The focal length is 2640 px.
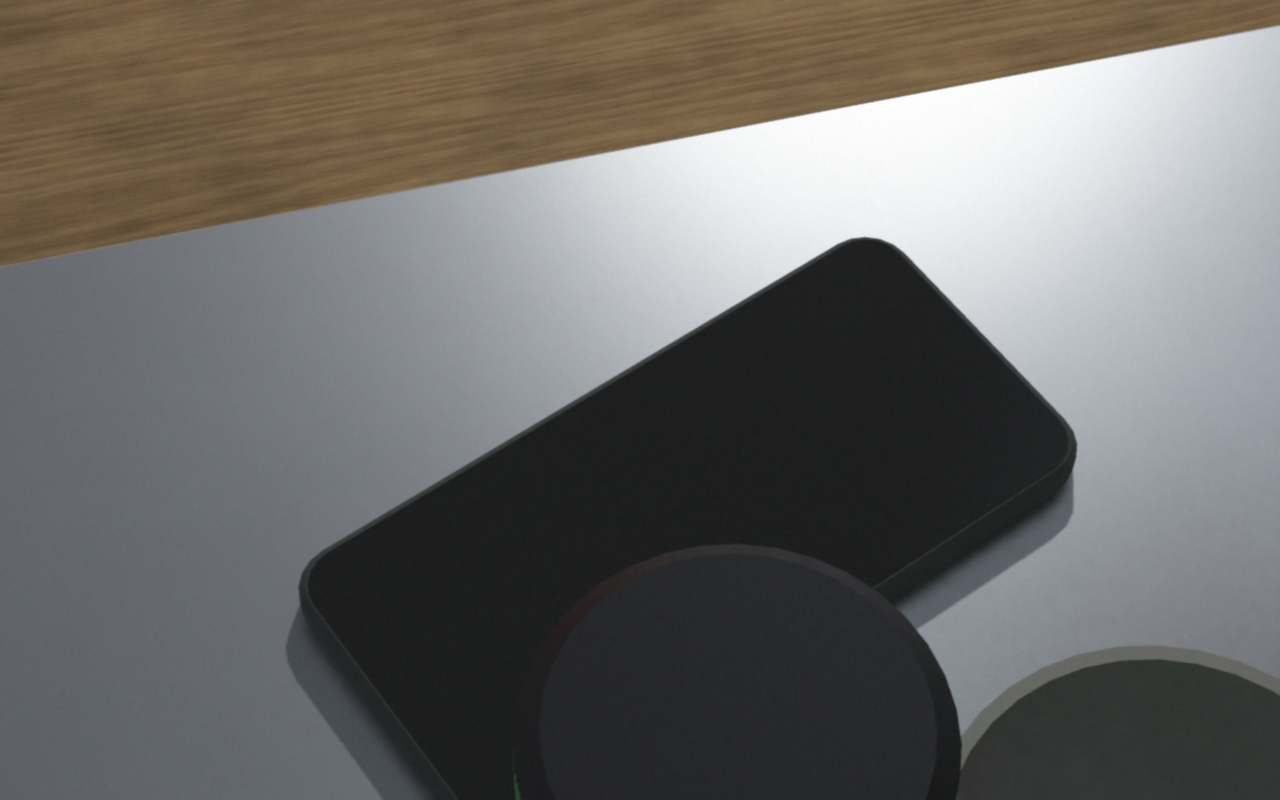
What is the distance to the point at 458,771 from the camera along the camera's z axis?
0.504 meters

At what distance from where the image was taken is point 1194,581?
538 mm

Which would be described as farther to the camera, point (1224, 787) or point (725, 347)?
point (725, 347)

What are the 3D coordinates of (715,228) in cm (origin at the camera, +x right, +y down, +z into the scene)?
(1.7, -3.8, 58.6)

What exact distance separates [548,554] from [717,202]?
102 mm

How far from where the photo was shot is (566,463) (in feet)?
1.779

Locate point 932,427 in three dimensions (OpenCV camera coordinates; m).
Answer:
(0.061, 0.006, 0.548)

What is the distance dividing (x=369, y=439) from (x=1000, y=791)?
15.2 cm

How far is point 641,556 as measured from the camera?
53.0 centimetres

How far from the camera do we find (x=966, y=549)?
53.9cm

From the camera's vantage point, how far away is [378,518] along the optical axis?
536mm

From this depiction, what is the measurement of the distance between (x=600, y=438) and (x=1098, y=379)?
0.109 metres

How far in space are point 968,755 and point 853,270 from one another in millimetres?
123

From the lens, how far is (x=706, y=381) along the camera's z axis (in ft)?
1.816

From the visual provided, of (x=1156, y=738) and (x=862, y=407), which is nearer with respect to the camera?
(x=1156, y=738)

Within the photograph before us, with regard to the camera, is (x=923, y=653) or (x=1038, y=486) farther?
(x=1038, y=486)

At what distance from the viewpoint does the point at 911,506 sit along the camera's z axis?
53.7 cm

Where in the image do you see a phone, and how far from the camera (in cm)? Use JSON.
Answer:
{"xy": [680, 455], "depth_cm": 54.3}
